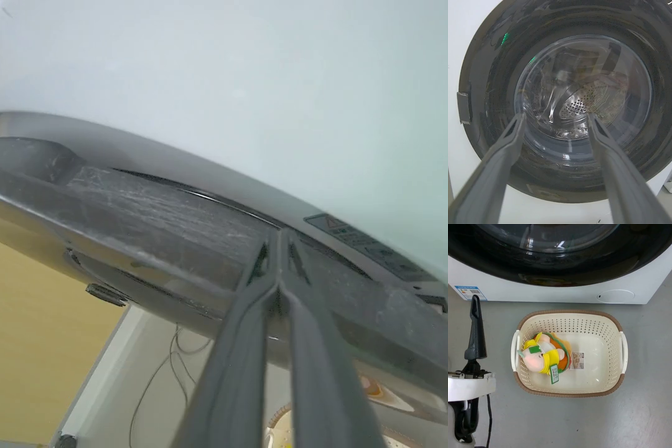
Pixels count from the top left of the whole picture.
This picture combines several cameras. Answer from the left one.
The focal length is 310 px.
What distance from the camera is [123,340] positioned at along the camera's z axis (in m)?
1.206

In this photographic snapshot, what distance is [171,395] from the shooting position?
93.1 cm

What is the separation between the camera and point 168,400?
92.8 cm

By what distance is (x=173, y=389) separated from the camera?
3.087 feet

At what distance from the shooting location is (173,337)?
3.476 ft

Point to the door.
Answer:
(124, 218)

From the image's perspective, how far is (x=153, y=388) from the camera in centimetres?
99.8

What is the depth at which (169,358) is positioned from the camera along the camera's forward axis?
40.04 inches
